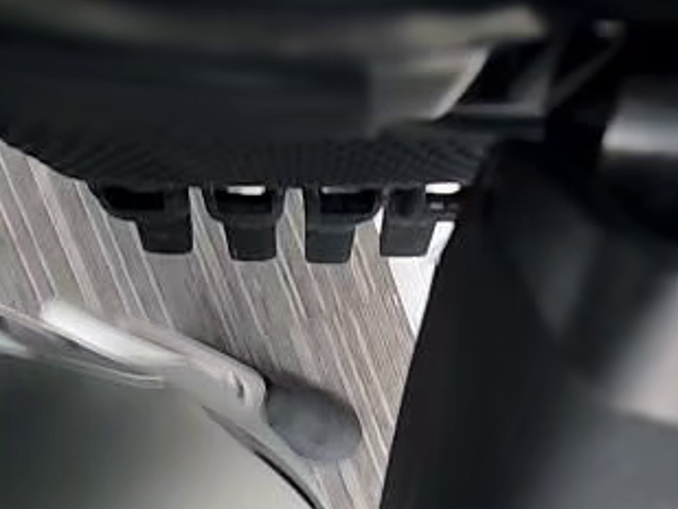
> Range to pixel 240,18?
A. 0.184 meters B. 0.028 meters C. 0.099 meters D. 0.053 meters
D
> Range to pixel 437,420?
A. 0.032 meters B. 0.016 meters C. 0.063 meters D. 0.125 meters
C
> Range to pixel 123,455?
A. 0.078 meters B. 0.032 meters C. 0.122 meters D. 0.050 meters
A
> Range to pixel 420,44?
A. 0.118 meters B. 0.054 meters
B
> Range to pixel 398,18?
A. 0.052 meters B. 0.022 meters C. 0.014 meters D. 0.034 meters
A
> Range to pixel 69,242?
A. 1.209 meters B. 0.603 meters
B
